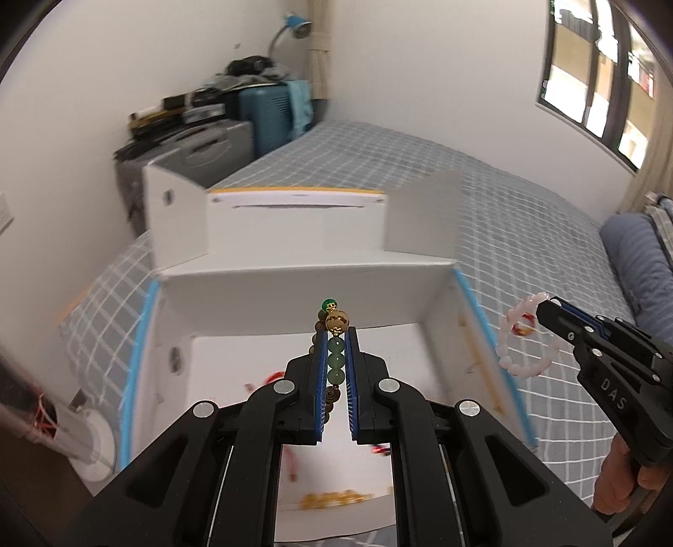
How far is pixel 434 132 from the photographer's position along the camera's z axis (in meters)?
0.996

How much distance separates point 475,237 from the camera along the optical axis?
600 millimetres

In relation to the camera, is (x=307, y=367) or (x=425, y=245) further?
(x=425, y=245)

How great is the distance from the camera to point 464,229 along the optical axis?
2.019ft

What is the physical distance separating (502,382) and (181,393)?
0.344m

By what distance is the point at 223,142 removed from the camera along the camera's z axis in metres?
0.688

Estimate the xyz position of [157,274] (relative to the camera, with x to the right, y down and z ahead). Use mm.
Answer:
(-182, -1, 220)

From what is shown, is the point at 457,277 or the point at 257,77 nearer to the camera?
the point at 457,277

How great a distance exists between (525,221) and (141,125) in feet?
4.283

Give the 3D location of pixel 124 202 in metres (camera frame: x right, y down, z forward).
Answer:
(-0.698, -0.244, 0.620)

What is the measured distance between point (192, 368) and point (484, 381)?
0.341 m

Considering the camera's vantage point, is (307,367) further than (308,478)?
No

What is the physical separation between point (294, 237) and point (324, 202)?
8.5 cm

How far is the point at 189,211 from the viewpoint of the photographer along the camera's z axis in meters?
0.328

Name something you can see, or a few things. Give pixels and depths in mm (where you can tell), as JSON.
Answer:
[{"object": "open white box", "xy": [295, 286], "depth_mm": 267}, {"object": "pink bracelet", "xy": [525, 340]}, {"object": "gold chain", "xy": [332, 498]}]

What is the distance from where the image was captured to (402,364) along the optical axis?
1.041ft

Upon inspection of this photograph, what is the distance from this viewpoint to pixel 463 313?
0.265m

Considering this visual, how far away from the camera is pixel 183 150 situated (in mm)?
563
